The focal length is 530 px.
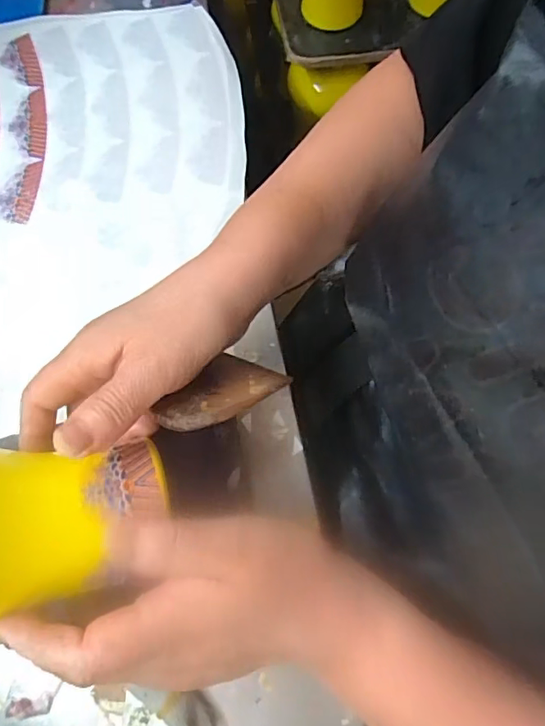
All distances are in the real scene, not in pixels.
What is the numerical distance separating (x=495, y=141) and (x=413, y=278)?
0.067 meters

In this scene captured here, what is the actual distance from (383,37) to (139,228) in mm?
387

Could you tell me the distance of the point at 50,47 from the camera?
461mm

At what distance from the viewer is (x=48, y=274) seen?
0.396m

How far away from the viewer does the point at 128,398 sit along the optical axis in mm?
238

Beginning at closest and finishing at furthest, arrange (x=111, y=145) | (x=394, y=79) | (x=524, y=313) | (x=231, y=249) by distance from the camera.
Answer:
(x=524, y=313) → (x=231, y=249) → (x=394, y=79) → (x=111, y=145)

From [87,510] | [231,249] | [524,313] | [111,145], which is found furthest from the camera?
[111,145]

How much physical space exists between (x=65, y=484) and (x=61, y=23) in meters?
0.457

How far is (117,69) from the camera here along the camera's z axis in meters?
0.462

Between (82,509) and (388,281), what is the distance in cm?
18.0

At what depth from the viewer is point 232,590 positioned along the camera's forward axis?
8.99 inches

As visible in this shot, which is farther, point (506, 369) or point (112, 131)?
point (112, 131)

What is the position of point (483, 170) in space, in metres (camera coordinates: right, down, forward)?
(0.082, -0.077, 0.210)

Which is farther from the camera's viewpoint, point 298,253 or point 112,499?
point 298,253

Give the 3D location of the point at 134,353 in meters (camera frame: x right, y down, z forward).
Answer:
(-0.064, -0.005, 0.241)

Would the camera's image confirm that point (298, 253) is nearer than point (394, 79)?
Yes

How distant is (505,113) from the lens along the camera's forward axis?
0.198 m

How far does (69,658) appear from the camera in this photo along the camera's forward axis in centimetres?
21.8

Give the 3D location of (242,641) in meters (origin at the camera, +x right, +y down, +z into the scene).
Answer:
(-0.014, 0.115, 0.235)

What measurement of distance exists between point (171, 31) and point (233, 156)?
0.543 feet

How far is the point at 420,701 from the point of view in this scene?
25.1 centimetres

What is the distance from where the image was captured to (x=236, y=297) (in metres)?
0.256

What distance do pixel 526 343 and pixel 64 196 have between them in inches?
14.33
